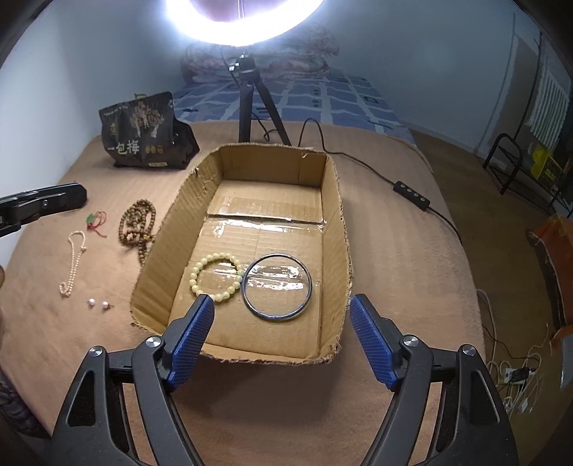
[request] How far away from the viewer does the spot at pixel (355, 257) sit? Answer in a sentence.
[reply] From the viewpoint of this photo, the spot at pixel (355, 257) is 25.3 centimetres away.
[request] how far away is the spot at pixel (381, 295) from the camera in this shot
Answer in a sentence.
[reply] By my estimate, the spot at pixel (381, 295) is 22.2 centimetres from the camera.
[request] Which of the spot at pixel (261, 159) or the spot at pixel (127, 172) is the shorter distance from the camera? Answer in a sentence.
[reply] The spot at pixel (261, 159) and the spot at pixel (127, 172) differ in depth, and the closer of them is the spot at pixel (261, 159).
